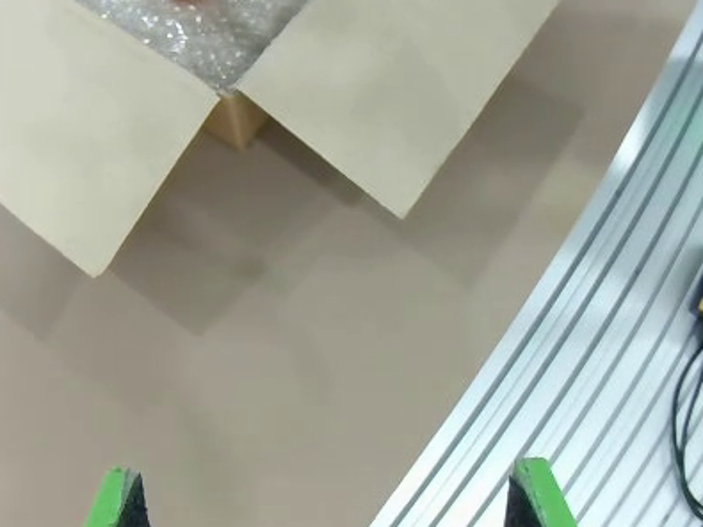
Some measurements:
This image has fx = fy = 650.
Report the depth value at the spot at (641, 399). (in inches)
23.5 in
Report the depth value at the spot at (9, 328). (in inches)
16.4 in
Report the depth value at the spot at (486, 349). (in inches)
17.3 in
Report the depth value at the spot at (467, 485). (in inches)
22.2 in
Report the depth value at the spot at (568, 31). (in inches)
19.2 in
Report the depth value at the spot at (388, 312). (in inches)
17.3 in
